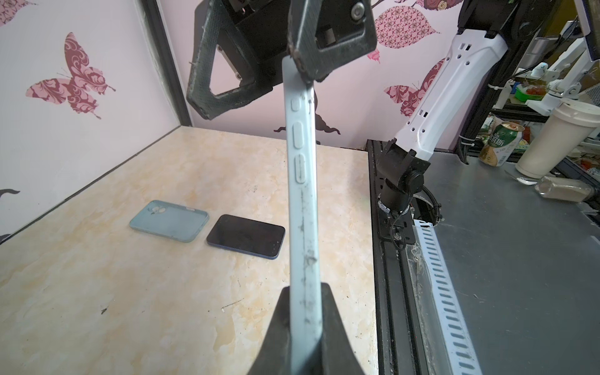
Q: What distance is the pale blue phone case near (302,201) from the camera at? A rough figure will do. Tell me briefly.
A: It's about 8 centimeters away.
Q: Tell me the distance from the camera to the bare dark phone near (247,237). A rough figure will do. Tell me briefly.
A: It's 42 centimeters away.
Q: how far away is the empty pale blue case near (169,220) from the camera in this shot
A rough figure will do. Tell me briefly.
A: Roughly 45 centimeters.
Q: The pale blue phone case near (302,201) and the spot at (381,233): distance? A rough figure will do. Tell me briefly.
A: The distance is about 41 centimeters.
